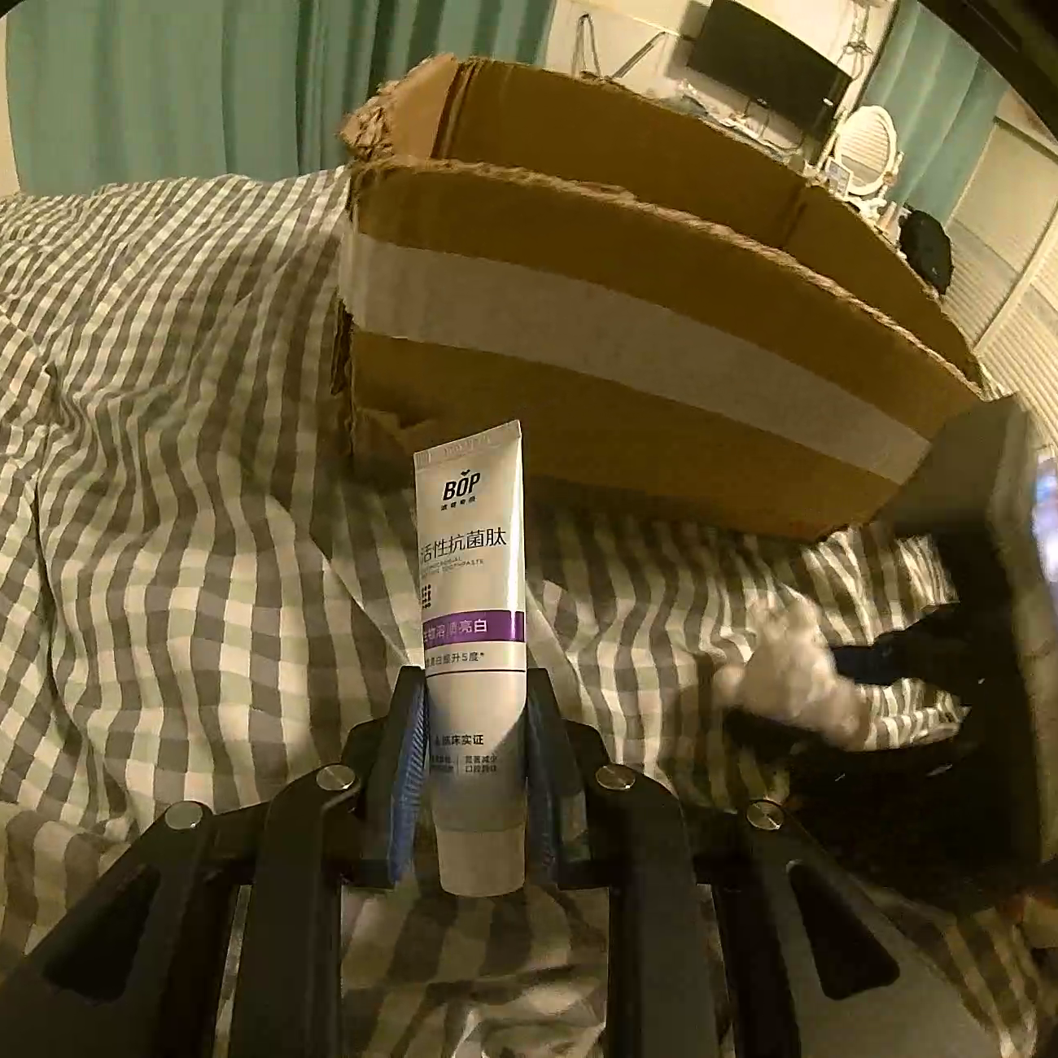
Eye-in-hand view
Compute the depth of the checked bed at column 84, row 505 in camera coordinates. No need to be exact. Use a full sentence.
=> In this image, the depth of the checked bed at column 84, row 505 is roughly 0.15 m.
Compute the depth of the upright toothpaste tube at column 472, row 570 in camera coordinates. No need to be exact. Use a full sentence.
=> In this image, the depth of the upright toothpaste tube at column 472, row 570 is roughly 0.11 m.
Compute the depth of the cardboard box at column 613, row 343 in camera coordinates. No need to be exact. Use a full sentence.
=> In this image, the depth of the cardboard box at column 613, row 343 is roughly 0.12 m.
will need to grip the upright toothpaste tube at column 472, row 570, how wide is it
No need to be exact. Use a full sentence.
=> Measured across, the upright toothpaste tube at column 472, row 570 comes to 0.02 m.
